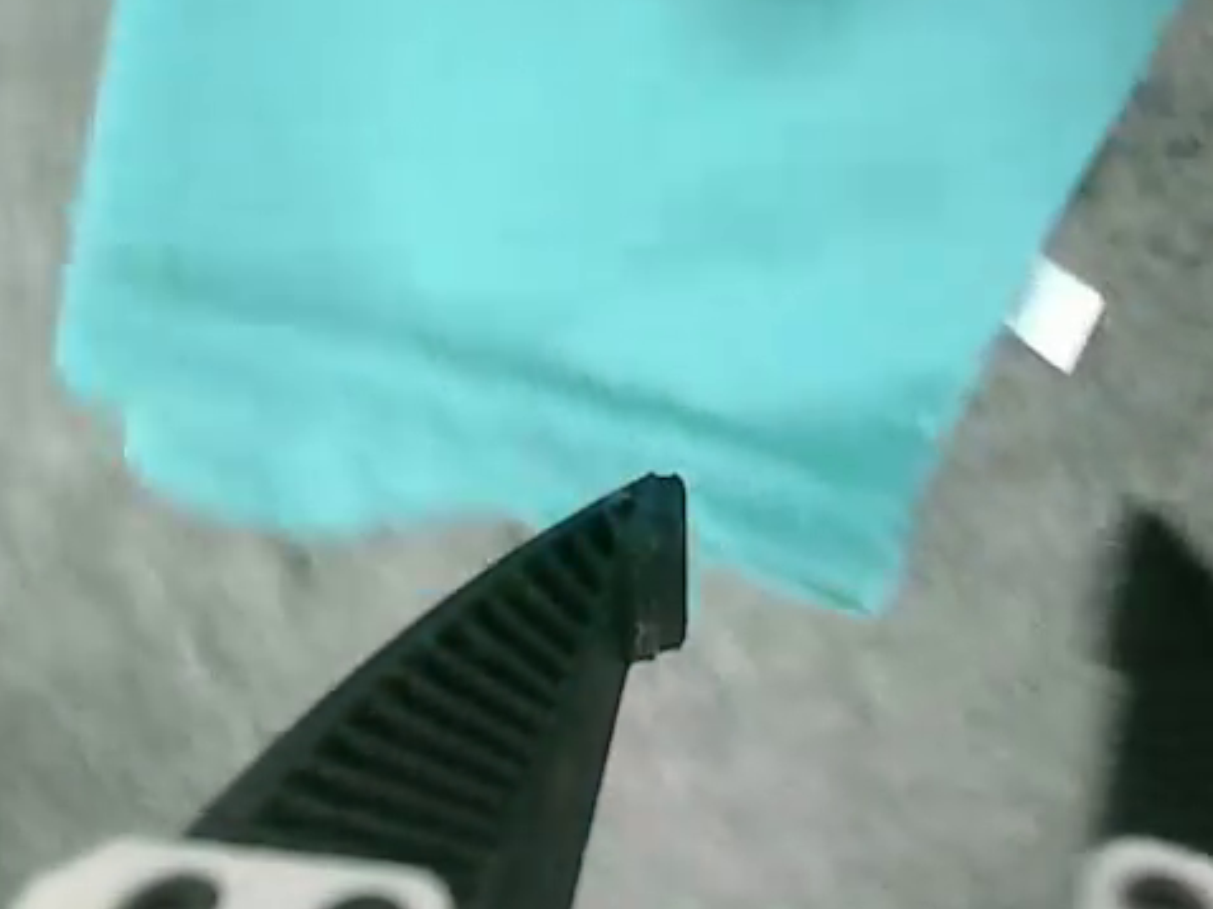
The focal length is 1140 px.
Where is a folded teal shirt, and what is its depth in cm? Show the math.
Location: (668, 97)
Endpoints: (111, 33), (1084, 165)
Apparent size = √((1084 - 111)² + (165 - 33)²) = 982 px
Physical size ≈ 16.9 cm
Distance = focal length × physical size / apparent size = 1140 × 16.9 / 982 = 19.6 cm
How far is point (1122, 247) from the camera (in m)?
0.202
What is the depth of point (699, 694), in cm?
24.0
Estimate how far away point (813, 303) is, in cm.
20.8
